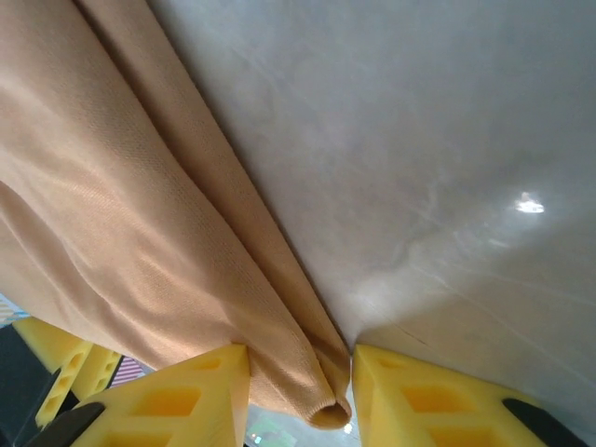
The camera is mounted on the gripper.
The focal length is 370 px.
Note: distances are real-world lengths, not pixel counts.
[request] Determine the distance from the point at (35, 308) to the point at (532, 327).
[reply] ~197 mm
[request] I need the actual distance from the point at (115, 402) to the point at (392, 306), not the on-screen one.
[reply] ~53 mm
[request] is the point at (35, 308) further away than 100 mm from cam
[reply] yes
